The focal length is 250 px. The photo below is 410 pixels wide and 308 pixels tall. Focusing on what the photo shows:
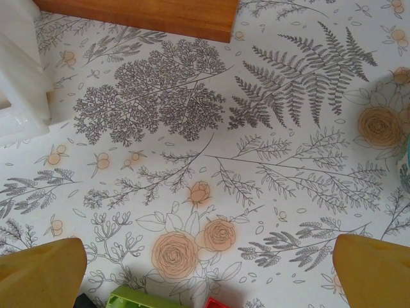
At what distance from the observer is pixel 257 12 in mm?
257

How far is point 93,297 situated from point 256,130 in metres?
0.20

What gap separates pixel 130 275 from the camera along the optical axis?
0.681 ft

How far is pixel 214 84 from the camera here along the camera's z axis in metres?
0.24

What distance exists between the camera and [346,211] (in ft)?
0.69

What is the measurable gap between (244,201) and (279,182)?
1.36 inches

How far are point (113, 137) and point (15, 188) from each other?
101mm

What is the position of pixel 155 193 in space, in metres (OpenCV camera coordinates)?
(-0.046, 0.035, 0.222)

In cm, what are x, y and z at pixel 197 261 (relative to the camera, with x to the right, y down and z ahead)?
(-0.8, 9.0, 20.8)

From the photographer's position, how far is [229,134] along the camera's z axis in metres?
0.23

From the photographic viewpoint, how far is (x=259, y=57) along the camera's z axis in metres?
0.25

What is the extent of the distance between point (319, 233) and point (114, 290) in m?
0.17

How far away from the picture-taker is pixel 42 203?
0.733 ft

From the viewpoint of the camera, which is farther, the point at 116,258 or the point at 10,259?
the point at 116,258

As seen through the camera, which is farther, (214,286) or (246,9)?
(246,9)

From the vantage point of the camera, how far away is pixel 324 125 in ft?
0.75

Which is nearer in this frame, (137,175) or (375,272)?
(375,272)
